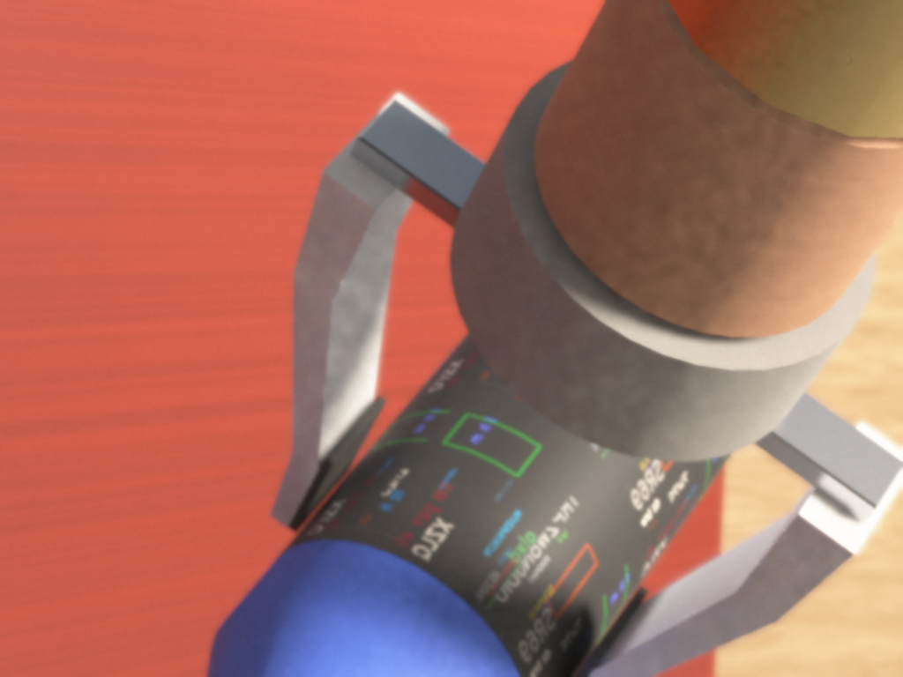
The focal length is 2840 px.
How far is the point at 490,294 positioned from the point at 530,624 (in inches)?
4.31

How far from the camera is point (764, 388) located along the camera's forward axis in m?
0.503

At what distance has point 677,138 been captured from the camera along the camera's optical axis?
0.464m

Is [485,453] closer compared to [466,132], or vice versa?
[485,453]

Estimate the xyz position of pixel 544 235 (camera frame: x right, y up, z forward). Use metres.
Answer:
(0.016, 0.018, 0.498)

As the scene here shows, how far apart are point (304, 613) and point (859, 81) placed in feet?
0.632

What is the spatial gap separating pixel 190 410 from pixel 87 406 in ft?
0.176

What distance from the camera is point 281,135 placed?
0.995m

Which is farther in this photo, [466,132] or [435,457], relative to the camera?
[466,132]

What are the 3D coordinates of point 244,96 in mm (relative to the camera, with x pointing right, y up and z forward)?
(-71, 83, 975)

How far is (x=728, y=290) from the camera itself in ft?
1.586

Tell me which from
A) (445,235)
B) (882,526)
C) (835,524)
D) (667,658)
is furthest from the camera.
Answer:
(882,526)

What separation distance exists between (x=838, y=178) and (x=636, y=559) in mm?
186

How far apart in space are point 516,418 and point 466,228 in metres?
0.107

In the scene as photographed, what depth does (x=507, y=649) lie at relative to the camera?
0.589 meters

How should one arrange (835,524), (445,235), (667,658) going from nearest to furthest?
1. (835,524)
2. (667,658)
3. (445,235)

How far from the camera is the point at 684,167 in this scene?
1.529 ft

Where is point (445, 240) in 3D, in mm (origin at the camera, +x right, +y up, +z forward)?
(-2, 38, 1088)

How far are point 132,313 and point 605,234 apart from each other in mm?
466

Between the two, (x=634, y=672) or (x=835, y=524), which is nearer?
(x=835, y=524)

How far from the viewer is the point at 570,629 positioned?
1.992 ft

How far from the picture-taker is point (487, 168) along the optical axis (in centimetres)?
51.7

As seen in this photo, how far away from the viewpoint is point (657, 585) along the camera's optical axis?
1.254 m
